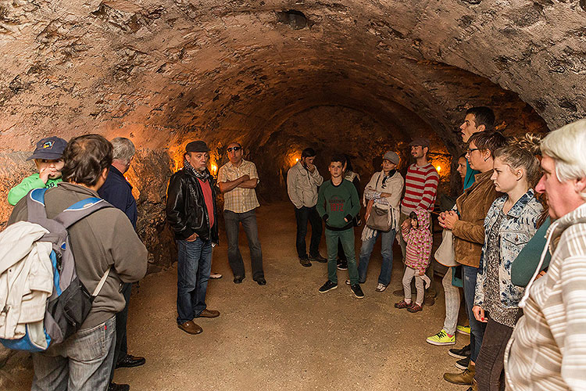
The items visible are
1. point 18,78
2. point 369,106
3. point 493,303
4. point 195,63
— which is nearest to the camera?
point 493,303

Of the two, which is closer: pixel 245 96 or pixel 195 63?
pixel 195 63

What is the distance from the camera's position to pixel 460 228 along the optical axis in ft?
8.91

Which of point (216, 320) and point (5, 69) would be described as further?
point (216, 320)

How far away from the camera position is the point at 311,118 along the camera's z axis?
10.4 metres

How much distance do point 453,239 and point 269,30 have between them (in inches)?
109

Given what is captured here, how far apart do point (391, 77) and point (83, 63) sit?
12.5 ft

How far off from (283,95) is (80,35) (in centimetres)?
501

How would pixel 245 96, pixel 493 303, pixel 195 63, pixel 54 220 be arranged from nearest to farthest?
pixel 54 220 → pixel 493 303 → pixel 195 63 → pixel 245 96

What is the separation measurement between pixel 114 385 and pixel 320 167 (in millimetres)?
9275

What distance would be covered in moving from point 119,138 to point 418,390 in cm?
305

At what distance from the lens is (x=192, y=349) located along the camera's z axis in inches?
135

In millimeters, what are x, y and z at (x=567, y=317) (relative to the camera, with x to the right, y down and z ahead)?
(713, 315, 950)

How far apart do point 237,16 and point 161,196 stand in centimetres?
296

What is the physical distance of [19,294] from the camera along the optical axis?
1626 millimetres

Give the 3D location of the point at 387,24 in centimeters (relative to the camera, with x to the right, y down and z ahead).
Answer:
(85, -152, 327)

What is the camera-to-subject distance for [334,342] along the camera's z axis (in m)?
3.52

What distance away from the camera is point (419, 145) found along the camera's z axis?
4.27 meters

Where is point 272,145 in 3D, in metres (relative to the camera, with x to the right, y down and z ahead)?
(-0.60, -1.43, 10.55)

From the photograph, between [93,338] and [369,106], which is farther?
[369,106]

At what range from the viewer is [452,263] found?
2975mm

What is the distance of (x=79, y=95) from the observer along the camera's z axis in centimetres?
332

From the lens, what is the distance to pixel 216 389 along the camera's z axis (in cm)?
288
